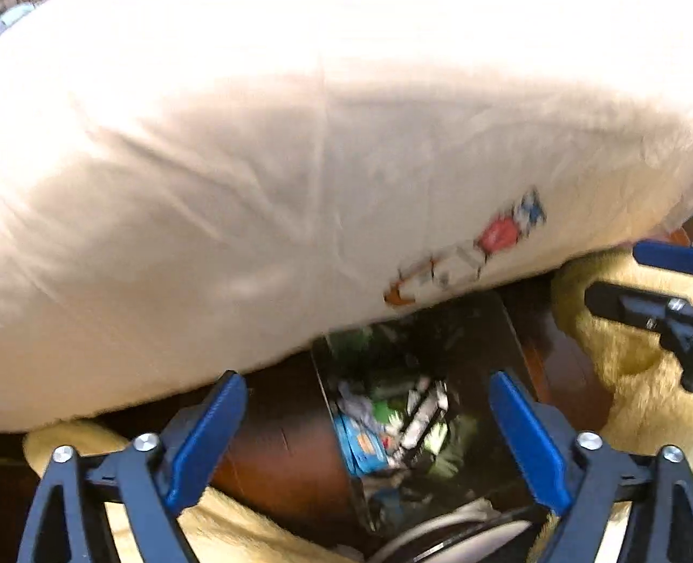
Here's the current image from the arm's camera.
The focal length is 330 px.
point <296, 52> depth from viewpoint = 86 millimetres
which nearer point <130, 395> vs point <317, 212> = Point <317, 212>
point <619, 237> depth from viewpoint = 297 millimetres
direct distance point <130, 395>–point <619, 237> = 524 millimetres
